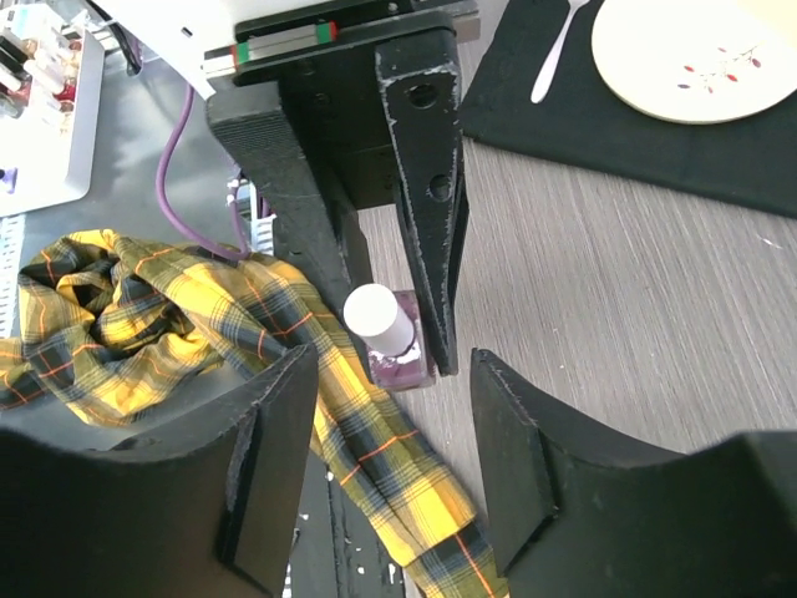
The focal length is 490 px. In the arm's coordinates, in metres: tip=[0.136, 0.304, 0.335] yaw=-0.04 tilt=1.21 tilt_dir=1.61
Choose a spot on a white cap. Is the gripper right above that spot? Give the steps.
White cap: pixel (375, 317)
Going straight down, the gripper lands at: (392, 358)
Error right in the image ≈ -0.001 m
Error up in the image ≈ 0.008 m
Image right, in the arm's axes = (cos(yaw), sin(yaw)) = (cos(-0.04), sin(-0.04)) = (0.999, -0.040)
Image up, in the arm's axes = (-sin(yaw), cos(yaw)) = (0.040, 0.999)
Move = error right × image right + error up × image up = -0.001 × (0.999, -0.040) + 0.008 × (0.040, 0.999) = (-0.001, 0.008) m
Goal = tip + move = (0.136, 0.304) + (-0.001, 0.008) = (0.135, 0.312) m
Distance to move = √((-0.001)² + 0.008²) = 0.008 m
Lined up (within 0.02 m)? 0.008 < 0.02, so yes
